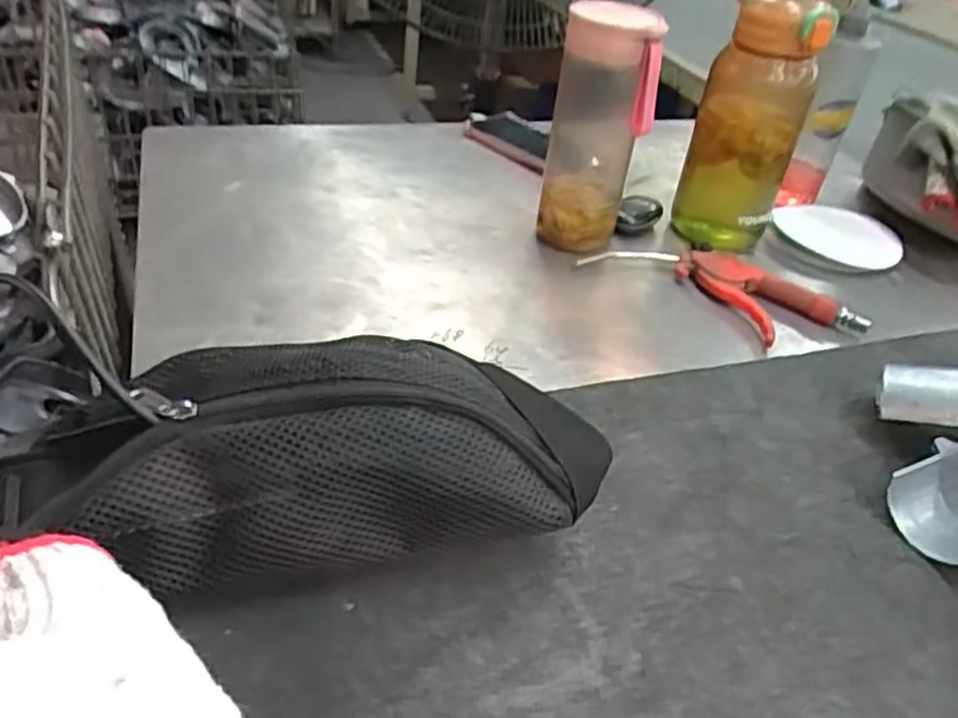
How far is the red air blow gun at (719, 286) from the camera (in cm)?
60.1
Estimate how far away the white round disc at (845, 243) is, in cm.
71.7
